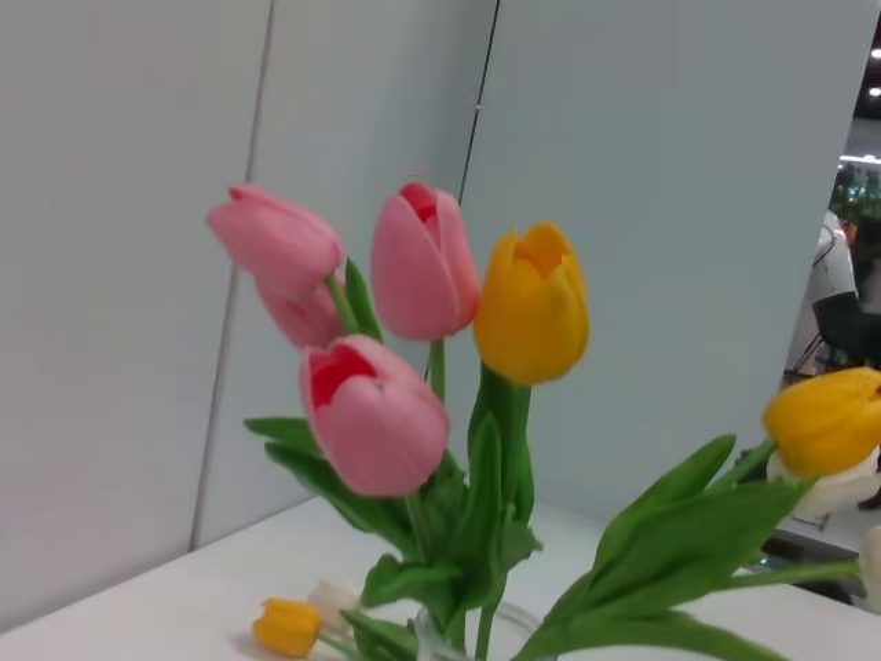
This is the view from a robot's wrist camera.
- Suppose a lens blur is added that grows stronger with distance from the camera. Which of the pink bud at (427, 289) or the vase would be more blurred?
- the vase
- In 'the pink bud is ___ the camera than the vase', which phrase, closer to or farther from, would make the sentence right?
- closer to
